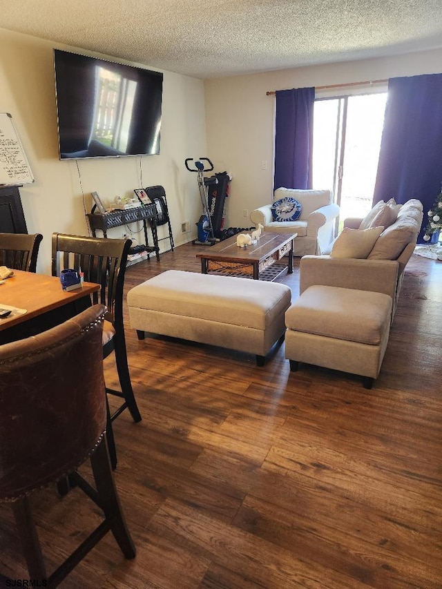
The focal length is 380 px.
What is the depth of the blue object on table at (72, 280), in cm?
155.5
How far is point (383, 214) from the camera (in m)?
3.15
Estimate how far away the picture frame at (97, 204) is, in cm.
430.7
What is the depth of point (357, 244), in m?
2.78
